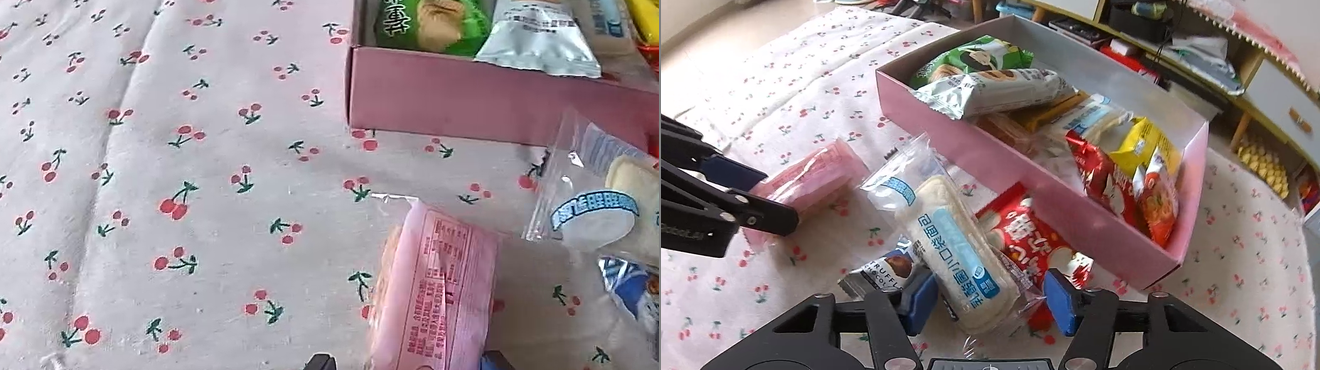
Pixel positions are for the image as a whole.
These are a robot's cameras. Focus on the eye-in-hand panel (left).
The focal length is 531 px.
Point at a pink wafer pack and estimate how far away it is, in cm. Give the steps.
Position in the image: (435, 328)
Endpoints: (373, 335), (482, 353)
Apparent size = sqrt((482 - 373)**2 + (353 - 335)**2) = 110 px
True size ~ 3.1 cm
Depth = focal length * true size / apparent size = 531 * 3.1 / 110 = 15.0 cm
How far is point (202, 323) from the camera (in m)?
0.17
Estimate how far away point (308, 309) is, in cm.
18.3
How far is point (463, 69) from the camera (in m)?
0.20
